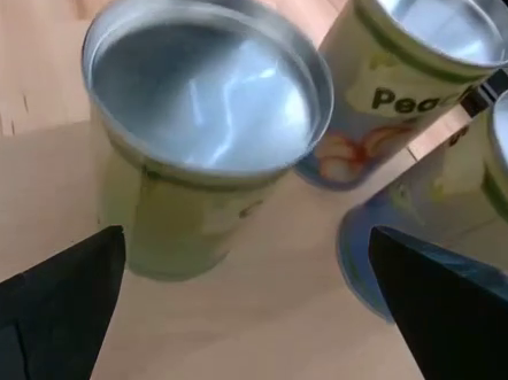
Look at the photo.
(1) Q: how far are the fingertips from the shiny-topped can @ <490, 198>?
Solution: About 2.9 inches.
